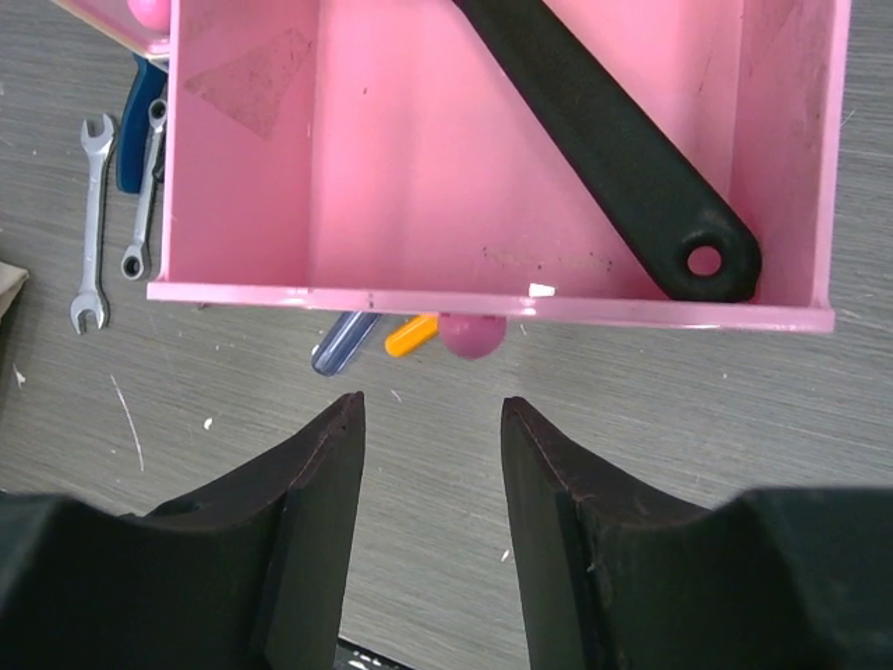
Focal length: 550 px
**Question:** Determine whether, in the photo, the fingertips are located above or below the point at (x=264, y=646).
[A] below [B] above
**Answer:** B

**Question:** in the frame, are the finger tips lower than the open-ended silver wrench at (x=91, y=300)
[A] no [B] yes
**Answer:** B

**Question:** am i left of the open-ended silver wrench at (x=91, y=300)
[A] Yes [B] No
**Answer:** B

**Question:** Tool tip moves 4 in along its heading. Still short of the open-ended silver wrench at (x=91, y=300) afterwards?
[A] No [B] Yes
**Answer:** B

